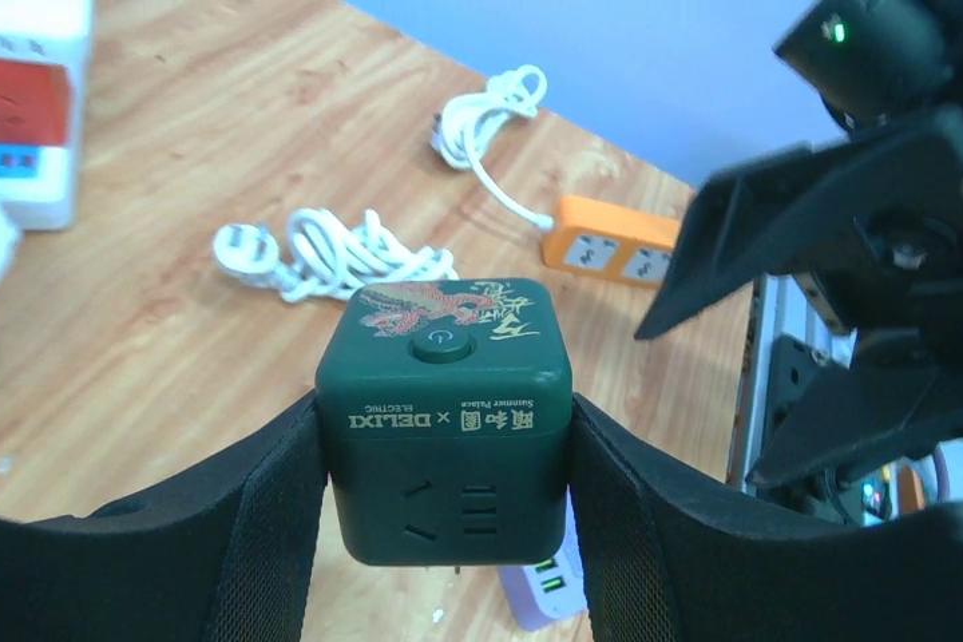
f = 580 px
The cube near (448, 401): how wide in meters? 0.054
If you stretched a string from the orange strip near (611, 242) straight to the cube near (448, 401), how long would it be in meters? 0.342
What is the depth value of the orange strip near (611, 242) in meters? 0.431
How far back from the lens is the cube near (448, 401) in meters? 0.120
